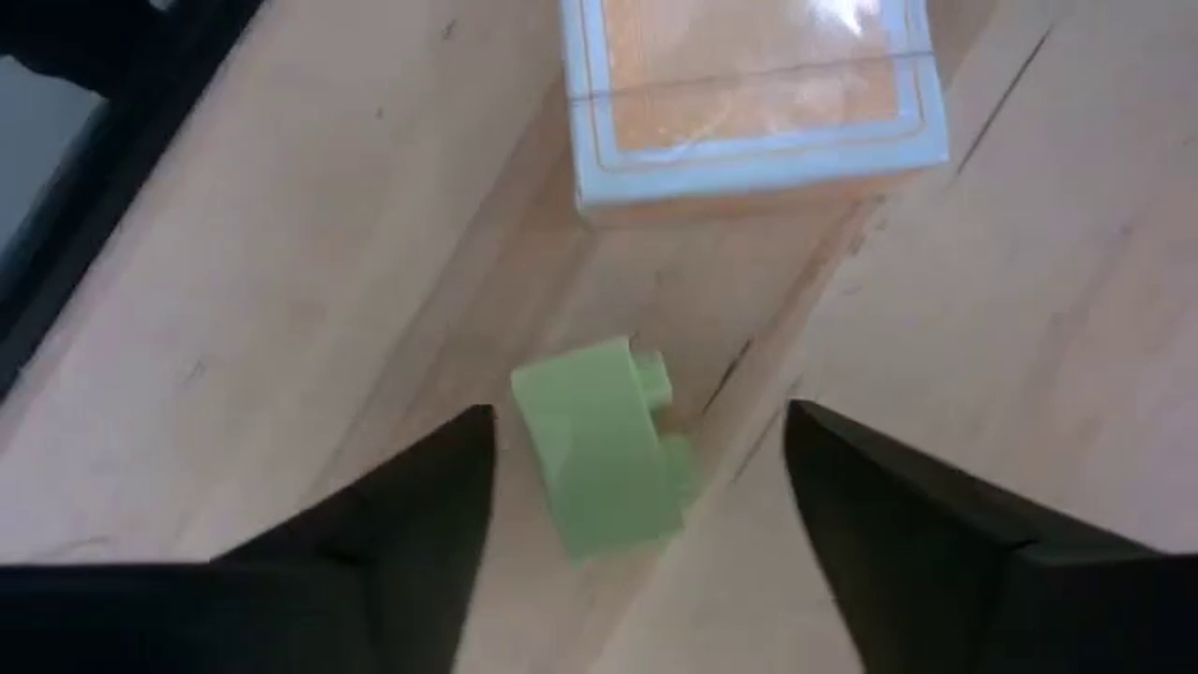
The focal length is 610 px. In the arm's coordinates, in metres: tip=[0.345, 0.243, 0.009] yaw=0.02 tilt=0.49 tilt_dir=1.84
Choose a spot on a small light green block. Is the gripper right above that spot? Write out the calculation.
Small light green block: at (603, 450)
Spot straight below the gripper: (654, 437)
Gap right in the picture ≈ -0.007 m
Gap up in the picture ≈ -0.002 m
Picture right, in the arm's axes = (cos(yaw), sin(yaw)) = (cos(0.02), sin(0.02)) = (1.000, 0.020)
Picture up, in the arm's axes = (-sin(yaw), cos(yaw)) = (-0.020, 1.000)
Move = gap right × picture right + gap up × picture up = -0.007 × (1.000, 0.020) + (-0.002) × (-0.020, 1.000) = (-0.007, -0.002) m
New position = tip + move = (0.345, 0.243) + (-0.007, -0.002) = (0.338, 0.241) m
Distance to move = √((-0.007)² + (-0.002)²) = 0.007 m
Lined up (within 0.02 m)? 0.007 < 0.02, so yes
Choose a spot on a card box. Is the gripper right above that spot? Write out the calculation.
Card box: at (749, 94)
Spot straight below the gripper: (654, 437)
Gap right in the picture ≈ 0.018 m
Gap up in the picture ≈ 0.061 m
Picture right, in the arm's axes = (cos(yaw), sin(yaw)) = (cos(0.02), sin(0.02)) = (1.000, 0.020)
Picture up, in the arm's axes = (-sin(yaw), cos(yaw)) = (-0.020, 1.000)
Move = gap right × picture right + gap up × picture up = 0.018 × (1.000, 0.020) + 0.061 × (-0.020, 1.000) = (0.017, 0.061) m
New position = tip + move = (0.345, 0.243) + (0.017, 0.061) = (0.362, 0.304) m
Distance to move = √(0.017² + 0.061²) = 0.063 m
Lined up (within 0.02 m)? 0.063 ≥ 0.02, so no
